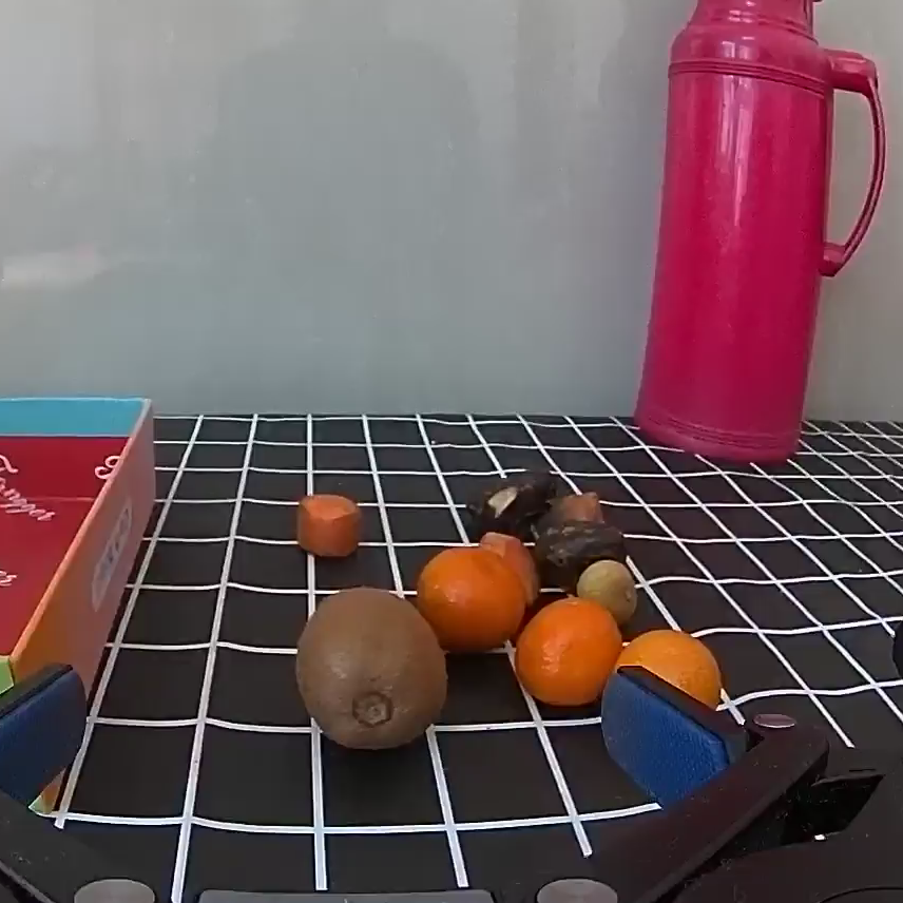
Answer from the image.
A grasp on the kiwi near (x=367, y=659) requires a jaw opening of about 46 mm.
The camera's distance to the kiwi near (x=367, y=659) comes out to 230 mm.
